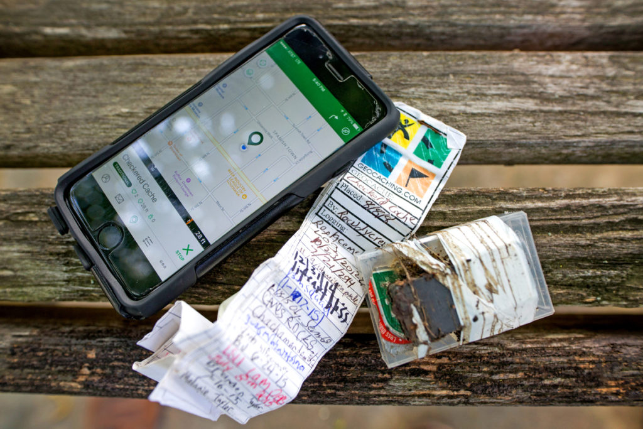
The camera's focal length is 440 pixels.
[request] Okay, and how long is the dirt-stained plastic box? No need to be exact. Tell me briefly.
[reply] 7cm, roughly.
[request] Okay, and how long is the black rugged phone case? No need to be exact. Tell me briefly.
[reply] 14cm, roughly.
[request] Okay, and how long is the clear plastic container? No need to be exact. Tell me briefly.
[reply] 7cm, roughly.
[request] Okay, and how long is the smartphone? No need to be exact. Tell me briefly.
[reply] 14cm, roughly.
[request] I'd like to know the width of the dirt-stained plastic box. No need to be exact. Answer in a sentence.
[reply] I'd say 4cm.
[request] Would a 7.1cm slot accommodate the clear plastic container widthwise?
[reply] yes
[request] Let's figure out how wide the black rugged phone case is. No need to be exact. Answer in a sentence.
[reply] I'd put it at 6cm.
